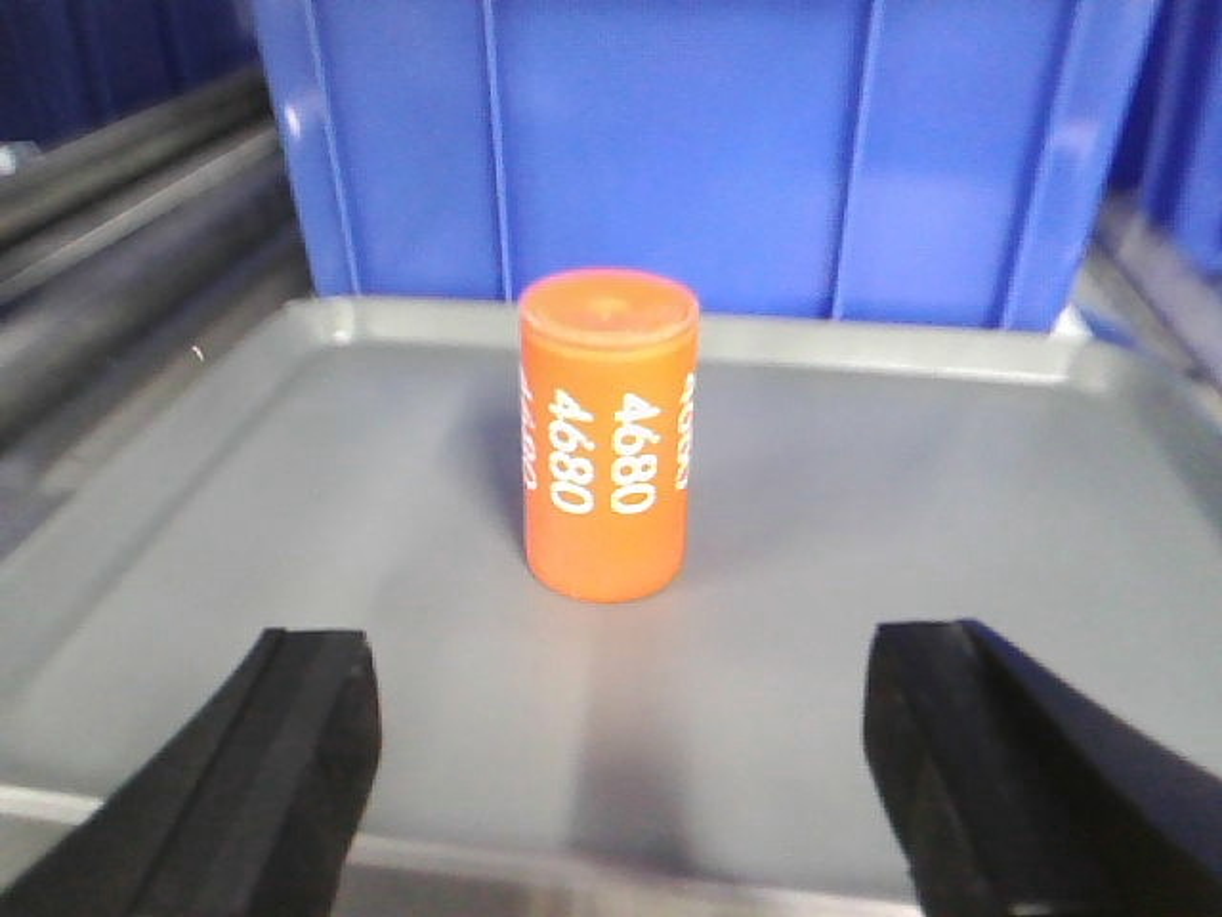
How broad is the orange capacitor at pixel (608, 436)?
Roughly 4.5 cm
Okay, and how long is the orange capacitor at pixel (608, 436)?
Roughly 9.1 cm
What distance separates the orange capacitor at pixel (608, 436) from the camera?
Roughly 23.4 cm
